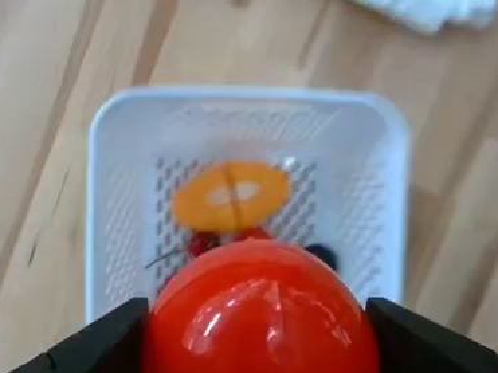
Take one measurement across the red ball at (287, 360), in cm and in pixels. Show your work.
Physical size ≈ 4.9 cm
Edges: (144, 360), (377, 360)
Apparent size = 377 − 144 = 233 px
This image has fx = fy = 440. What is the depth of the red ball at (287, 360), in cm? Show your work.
Distance = focal length × physical size / apparent size = 440 × 4.9 / 233 = 9.3 cm
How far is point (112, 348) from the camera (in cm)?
7.8
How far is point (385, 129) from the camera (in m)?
0.225
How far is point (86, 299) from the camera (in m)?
0.283
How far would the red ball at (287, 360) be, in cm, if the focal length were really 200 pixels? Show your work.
Distance = focal length × physical size / apparent size = 200 × 4.9 / 233 = 4.2 cm
